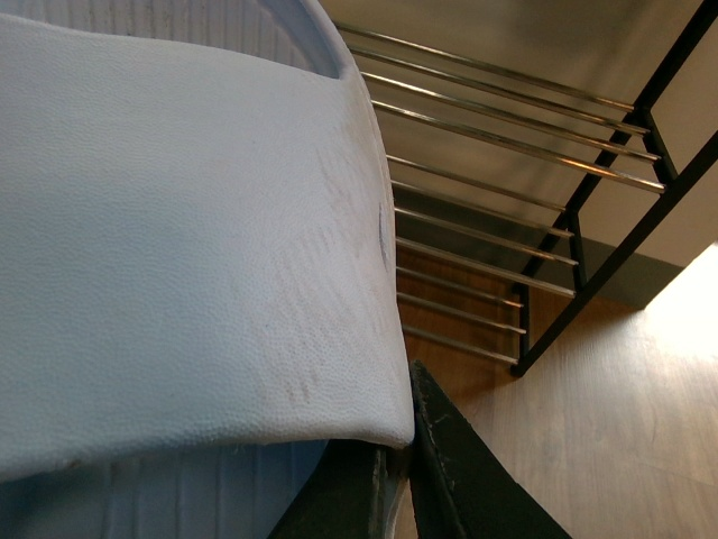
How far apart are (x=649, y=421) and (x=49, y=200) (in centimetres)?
79.2

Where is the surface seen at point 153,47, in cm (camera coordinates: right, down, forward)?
(-3.8, -4.1, 8.1)

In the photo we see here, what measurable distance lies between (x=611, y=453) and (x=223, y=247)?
71.2cm

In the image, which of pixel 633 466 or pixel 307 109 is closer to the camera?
pixel 307 109

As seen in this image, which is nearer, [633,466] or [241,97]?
[241,97]

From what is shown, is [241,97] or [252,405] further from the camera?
[241,97]

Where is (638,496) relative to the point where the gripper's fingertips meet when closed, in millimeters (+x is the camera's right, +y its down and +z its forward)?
(361, 271, 483)

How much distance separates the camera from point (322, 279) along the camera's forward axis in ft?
0.225

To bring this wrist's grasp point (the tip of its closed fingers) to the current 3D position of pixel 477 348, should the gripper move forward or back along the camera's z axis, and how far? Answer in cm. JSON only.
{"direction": "forward", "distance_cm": 57.7}

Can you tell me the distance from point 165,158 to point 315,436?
0.047 metres

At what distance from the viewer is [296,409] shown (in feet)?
0.200

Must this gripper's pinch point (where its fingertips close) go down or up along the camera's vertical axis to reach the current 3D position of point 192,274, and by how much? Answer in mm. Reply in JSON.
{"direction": "up", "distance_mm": 22}

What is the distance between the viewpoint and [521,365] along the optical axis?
0.661 m

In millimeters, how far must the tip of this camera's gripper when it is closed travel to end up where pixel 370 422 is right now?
32

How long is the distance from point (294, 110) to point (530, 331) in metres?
0.703

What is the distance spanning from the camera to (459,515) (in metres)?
0.059

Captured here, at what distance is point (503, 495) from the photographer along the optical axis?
62mm

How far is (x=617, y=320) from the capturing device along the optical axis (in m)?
0.769

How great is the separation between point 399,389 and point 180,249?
42 millimetres

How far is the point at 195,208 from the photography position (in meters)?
0.065

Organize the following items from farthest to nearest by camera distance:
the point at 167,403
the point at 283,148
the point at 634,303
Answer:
the point at 634,303
the point at 283,148
the point at 167,403

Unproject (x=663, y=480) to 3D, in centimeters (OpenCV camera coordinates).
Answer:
(41.5, 28.0, 60.3)

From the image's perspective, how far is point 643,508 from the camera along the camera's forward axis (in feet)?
1.886

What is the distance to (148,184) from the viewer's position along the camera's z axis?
2.55 inches

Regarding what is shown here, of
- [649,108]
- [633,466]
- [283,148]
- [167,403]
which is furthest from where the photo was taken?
[633,466]

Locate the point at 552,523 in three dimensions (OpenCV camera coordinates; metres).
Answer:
(0.025, 0.033, 0.058)
